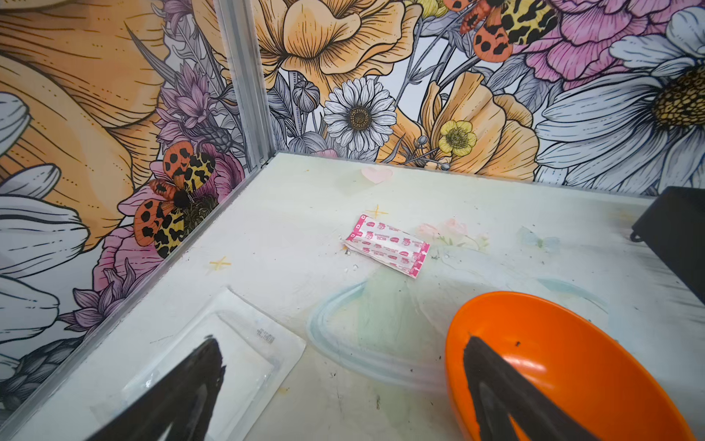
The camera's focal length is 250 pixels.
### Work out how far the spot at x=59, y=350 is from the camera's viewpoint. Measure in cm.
About 23.5 cm

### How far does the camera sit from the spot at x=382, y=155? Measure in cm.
About 46.7 cm

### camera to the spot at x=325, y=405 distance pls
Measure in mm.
About 174 mm

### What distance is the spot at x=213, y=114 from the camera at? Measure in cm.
About 38.3 cm

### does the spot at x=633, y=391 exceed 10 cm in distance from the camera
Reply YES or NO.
YES

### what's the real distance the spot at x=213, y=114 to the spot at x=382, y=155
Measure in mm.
About 289 mm

